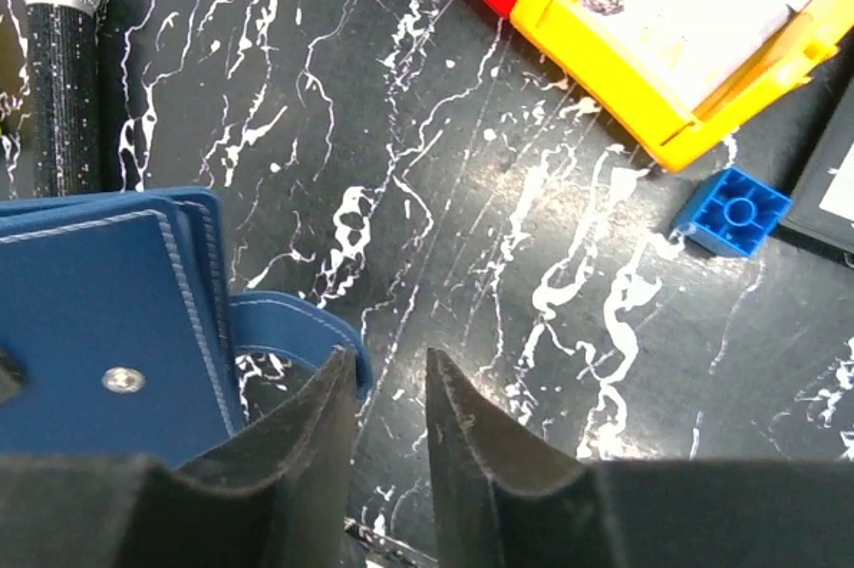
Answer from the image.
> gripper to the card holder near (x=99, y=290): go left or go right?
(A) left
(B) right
(A) left
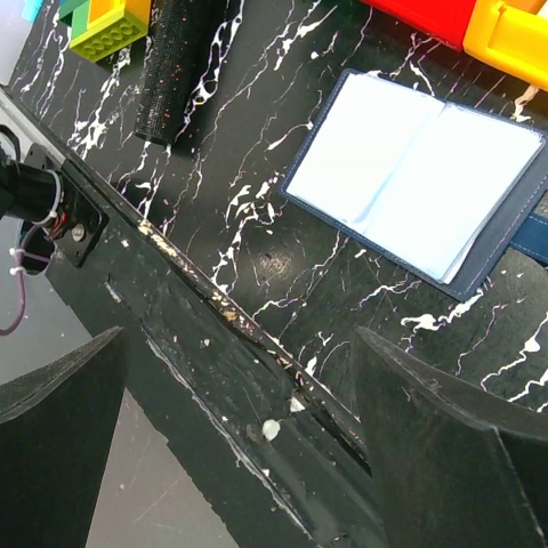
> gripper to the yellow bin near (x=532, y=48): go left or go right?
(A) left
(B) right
(B) right
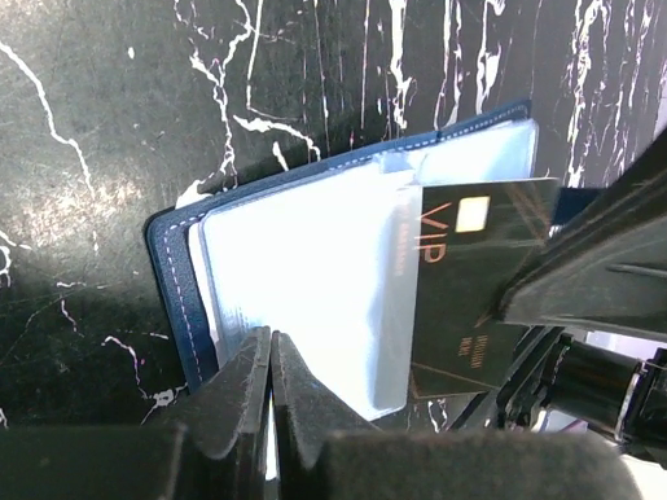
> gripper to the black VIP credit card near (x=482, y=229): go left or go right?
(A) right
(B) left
(A) right
